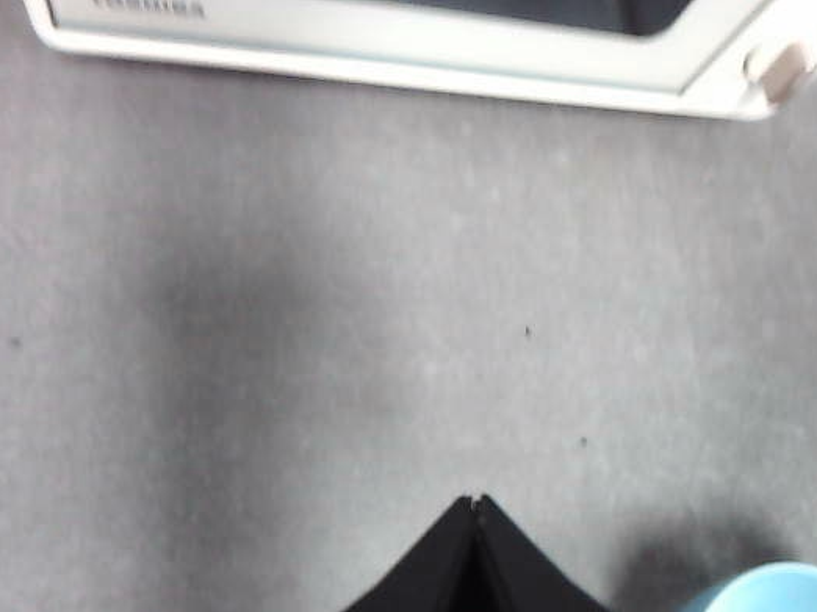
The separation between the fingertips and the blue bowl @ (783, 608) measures two hundred fifty-five millimetres.
